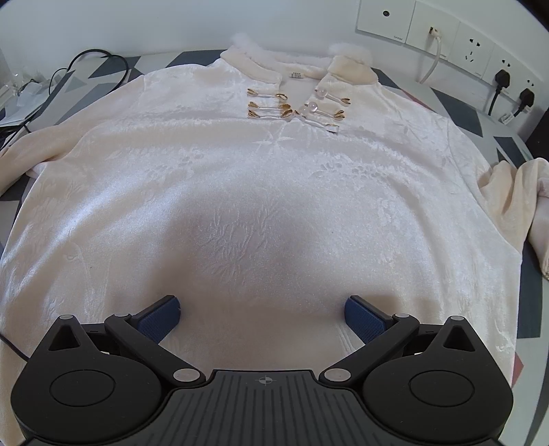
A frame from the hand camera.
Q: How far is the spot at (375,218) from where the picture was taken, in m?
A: 0.181 metres
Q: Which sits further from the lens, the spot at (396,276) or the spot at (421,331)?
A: the spot at (396,276)
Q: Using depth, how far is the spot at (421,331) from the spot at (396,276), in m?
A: 0.089 metres
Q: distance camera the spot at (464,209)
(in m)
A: 0.184 metres
